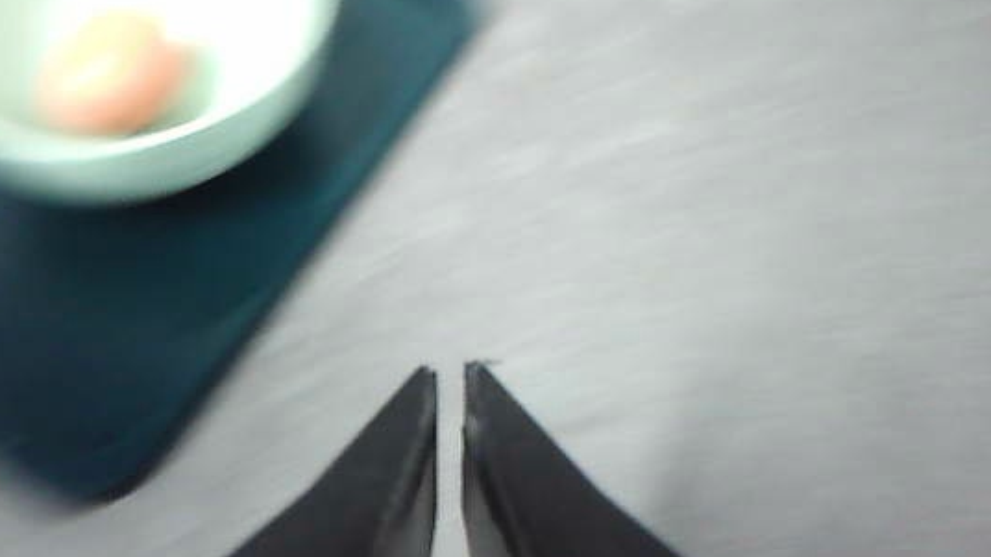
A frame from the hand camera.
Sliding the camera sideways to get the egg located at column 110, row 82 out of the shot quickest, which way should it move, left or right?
Right
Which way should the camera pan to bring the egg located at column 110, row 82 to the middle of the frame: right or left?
Left
